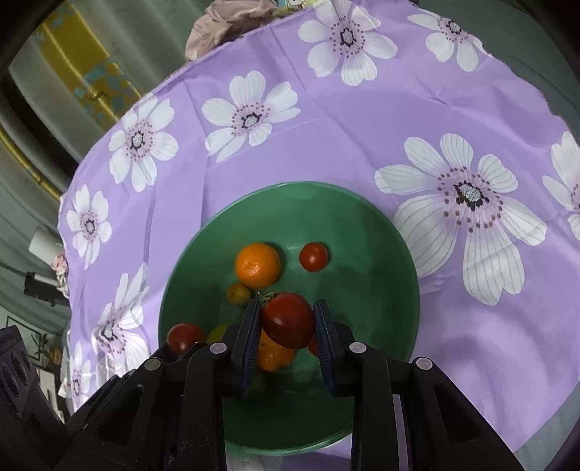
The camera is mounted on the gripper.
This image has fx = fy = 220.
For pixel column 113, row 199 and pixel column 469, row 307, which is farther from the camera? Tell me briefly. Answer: It would be pixel column 113, row 199.
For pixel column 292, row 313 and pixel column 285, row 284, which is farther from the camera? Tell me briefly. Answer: It would be pixel column 285, row 284.
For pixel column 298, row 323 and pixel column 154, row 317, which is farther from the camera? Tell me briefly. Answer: It would be pixel column 154, row 317.
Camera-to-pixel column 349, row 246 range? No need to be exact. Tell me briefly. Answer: Approximately 19 cm.
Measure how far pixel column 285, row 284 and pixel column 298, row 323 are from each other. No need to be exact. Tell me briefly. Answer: Best guess: 12 cm.
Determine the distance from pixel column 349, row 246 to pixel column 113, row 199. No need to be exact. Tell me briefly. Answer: That's roughly 62 cm.
